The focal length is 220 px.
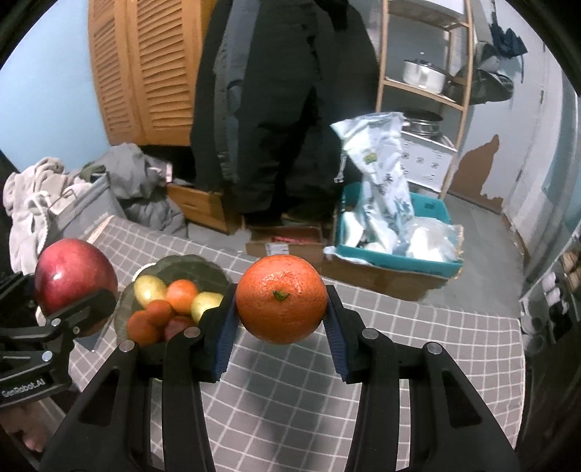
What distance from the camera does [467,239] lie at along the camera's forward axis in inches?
39.38

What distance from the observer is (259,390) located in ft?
0.874

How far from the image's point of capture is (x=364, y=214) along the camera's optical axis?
0.552 meters

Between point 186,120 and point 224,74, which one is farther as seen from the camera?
point 186,120

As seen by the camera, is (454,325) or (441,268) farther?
(441,268)

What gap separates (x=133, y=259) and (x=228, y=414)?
409 mm

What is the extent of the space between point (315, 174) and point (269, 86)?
27.6 centimetres

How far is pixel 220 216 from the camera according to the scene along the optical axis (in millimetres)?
927

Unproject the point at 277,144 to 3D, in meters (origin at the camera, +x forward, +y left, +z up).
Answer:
(0.524, 0.009, 0.224)

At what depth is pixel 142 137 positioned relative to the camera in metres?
0.782

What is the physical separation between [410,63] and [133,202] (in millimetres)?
1168

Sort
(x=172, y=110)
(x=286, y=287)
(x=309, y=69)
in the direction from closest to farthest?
(x=286, y=287) → (x=309, y=69) → (x=172, y=110)

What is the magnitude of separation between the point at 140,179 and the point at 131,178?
40mm

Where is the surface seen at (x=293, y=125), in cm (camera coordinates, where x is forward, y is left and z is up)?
(49.4, -3.0, 26.5)

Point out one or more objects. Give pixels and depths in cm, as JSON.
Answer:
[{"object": "dark bowl", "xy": [189, 266], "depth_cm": 43.1}, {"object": "orange", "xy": [281, 298], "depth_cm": 9.0}]

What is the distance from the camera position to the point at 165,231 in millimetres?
923

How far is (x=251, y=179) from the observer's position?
0.570m

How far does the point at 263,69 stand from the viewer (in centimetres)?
41.0
